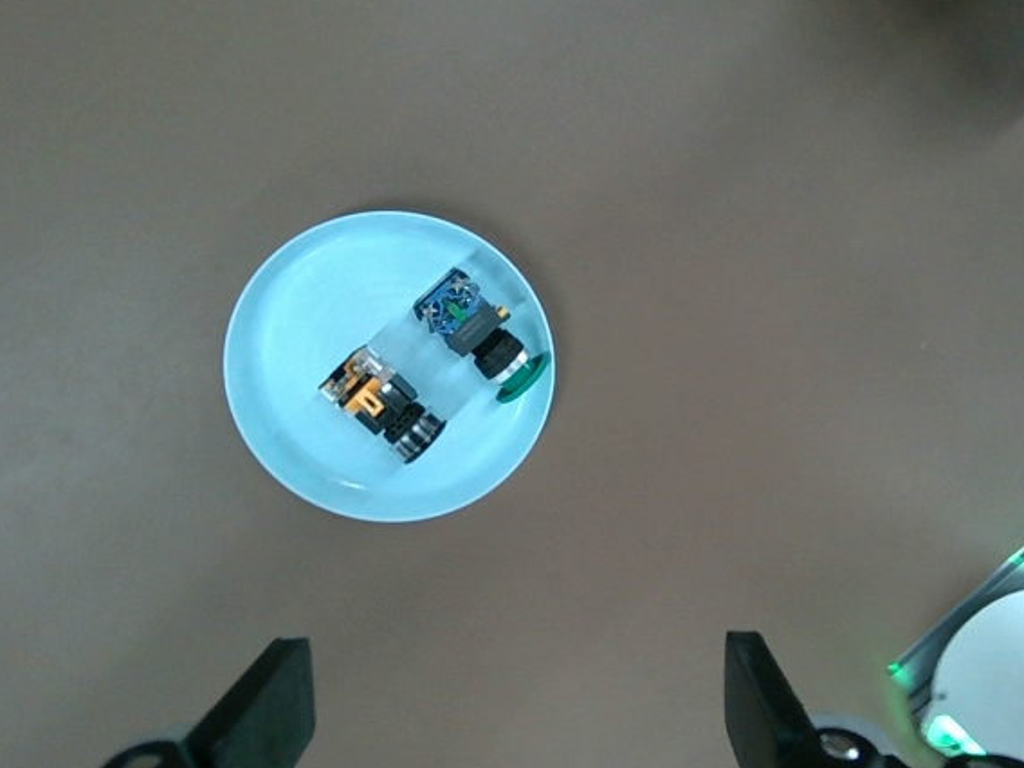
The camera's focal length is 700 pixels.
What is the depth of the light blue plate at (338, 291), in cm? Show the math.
Physical size ≈ 18.5 cm
Opposite edges: (389, 211), (389, 521)
Size in pixels = 521 − 211 = 310 px
Depth = focal length × physical size ÷ size in pixels = 700 × 18.5 ÷ 310 = 41.8 cm
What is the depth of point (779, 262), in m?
0.45
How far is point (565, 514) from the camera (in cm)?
46.7
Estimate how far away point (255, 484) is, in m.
0.42
